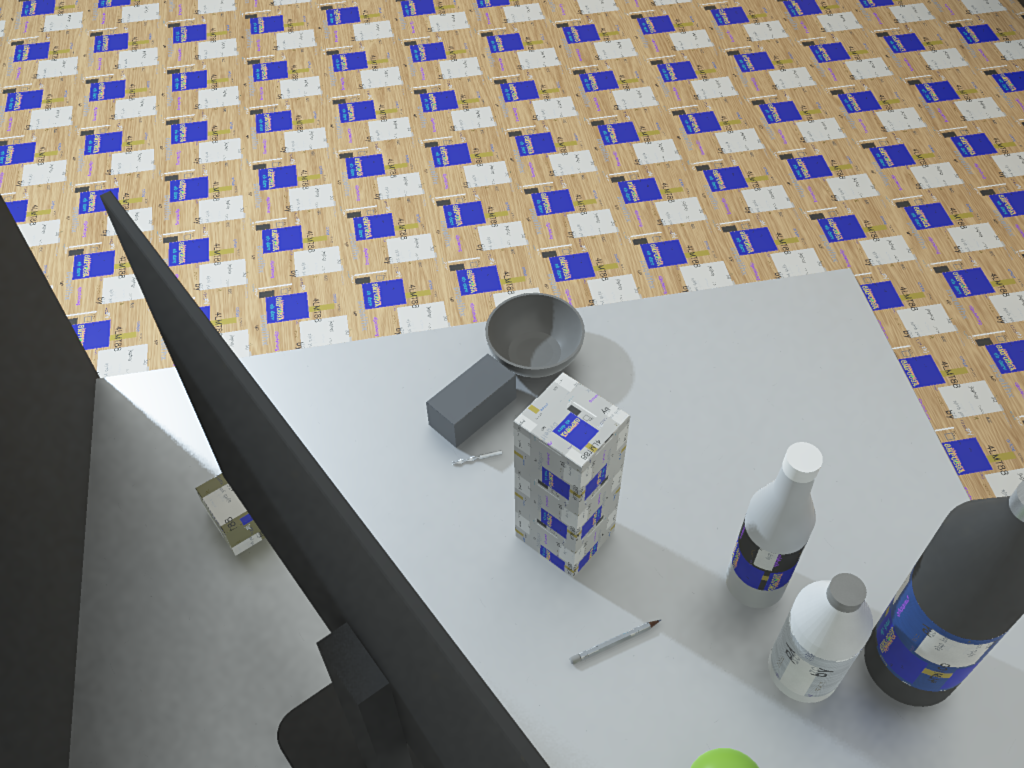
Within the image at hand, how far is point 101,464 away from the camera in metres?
1.15

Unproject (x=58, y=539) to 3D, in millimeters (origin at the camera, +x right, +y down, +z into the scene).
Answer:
(-441, 151, 1013)

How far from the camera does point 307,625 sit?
1.03m

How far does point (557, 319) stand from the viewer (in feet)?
4.06

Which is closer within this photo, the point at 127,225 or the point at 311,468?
the point at 311,468

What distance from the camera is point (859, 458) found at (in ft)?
3.74

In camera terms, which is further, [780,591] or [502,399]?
[502,399]

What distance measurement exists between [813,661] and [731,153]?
6.095 ft

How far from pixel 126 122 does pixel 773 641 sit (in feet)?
7.37

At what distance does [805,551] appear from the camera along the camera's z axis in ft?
3.52

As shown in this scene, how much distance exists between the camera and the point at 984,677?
39.01 inches

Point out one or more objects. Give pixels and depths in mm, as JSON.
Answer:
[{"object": "box", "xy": [229, 514], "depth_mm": 1051}, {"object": "bottle", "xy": [821, 638], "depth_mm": 882}]

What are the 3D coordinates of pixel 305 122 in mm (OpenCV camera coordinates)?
(-525, -665, 2644)

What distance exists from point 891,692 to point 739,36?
7.406 feet

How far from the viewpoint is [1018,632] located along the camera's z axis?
3.339ft

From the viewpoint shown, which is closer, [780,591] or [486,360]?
[780,591]

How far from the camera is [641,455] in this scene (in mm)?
1145

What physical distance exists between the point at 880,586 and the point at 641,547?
0.792ft
